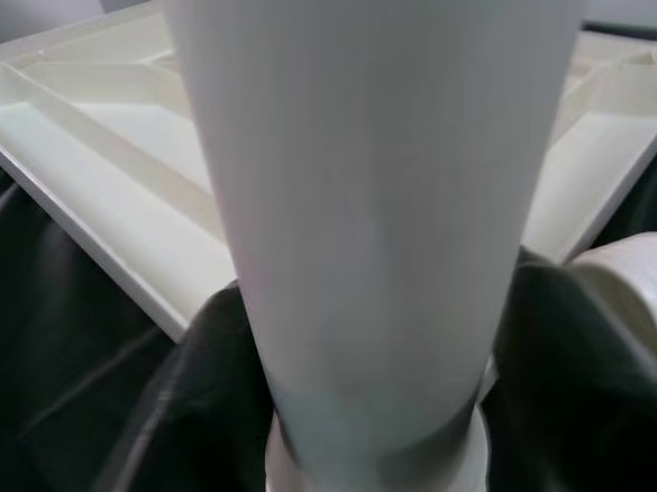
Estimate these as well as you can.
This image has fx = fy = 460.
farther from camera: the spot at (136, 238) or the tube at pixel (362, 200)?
The spot at (136, 238).
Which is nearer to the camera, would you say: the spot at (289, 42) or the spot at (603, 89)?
The spot at (289, 42).
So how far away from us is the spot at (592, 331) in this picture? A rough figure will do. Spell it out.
Two inches.
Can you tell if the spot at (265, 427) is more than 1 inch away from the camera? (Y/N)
Y.
